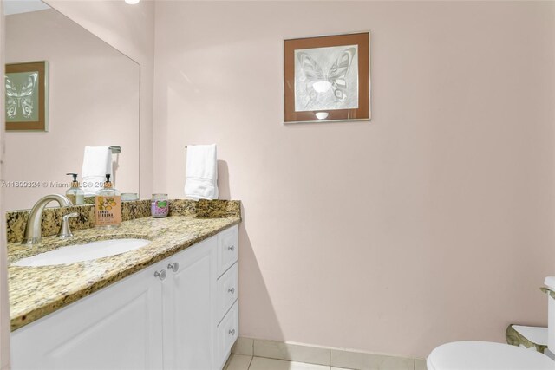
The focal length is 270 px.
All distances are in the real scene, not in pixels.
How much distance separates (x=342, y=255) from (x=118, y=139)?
1456 millimetres

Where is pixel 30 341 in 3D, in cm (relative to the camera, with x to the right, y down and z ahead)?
(-45, 29, 49)

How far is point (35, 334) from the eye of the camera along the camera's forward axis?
1.63ft

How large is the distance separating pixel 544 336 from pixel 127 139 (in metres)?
2.43

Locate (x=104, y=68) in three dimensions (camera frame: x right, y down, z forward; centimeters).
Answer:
(-93, -62, 142)

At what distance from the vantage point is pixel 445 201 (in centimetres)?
147

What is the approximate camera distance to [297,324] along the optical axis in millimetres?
1634

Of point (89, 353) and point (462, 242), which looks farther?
point (462, 242)

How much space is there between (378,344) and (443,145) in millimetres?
1198

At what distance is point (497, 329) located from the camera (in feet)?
4.72

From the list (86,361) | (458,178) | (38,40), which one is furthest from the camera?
(458,178)

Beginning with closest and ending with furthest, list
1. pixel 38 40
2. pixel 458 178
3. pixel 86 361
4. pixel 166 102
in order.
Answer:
1. pixel 86 361
2. pixel 38 40
3. pixel 458 178
4. pixel 166 102

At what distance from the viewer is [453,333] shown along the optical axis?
1.47 m

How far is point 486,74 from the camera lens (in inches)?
56.2

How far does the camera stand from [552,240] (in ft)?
4.52

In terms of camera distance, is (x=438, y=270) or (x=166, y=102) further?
(x=166, y=102)

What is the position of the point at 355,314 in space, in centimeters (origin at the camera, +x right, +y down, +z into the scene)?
(46, 76, 157)

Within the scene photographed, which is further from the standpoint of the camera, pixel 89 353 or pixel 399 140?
pixel 399 140

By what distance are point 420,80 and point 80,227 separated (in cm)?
190

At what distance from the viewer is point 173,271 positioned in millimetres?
951

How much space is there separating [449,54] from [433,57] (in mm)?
84

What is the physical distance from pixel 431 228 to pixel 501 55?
99 centimetres

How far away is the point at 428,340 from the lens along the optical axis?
1.49 metres
